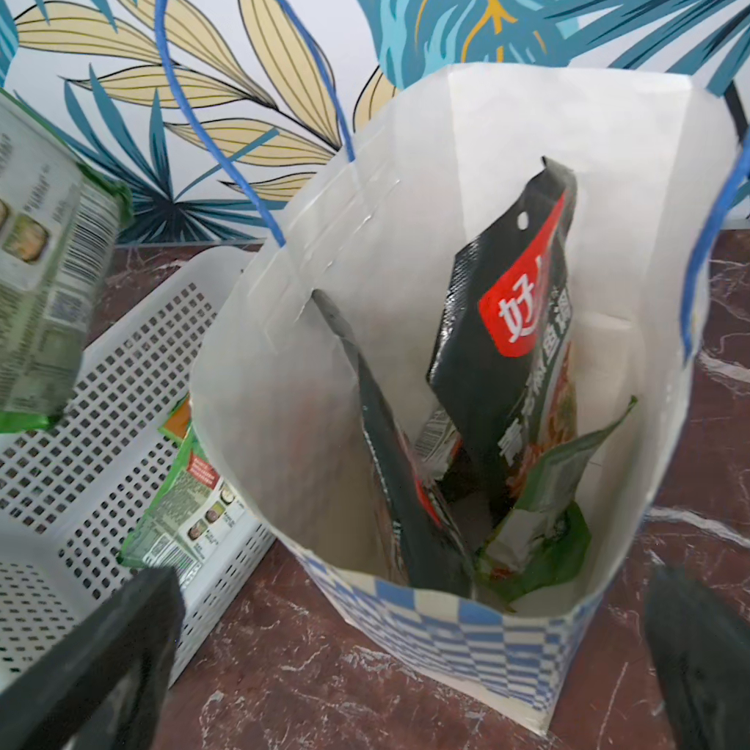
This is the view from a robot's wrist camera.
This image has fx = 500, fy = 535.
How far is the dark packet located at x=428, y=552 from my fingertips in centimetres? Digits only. 9.7
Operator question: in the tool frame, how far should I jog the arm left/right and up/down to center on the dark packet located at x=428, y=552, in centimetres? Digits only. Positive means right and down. [0.6, 7.1]
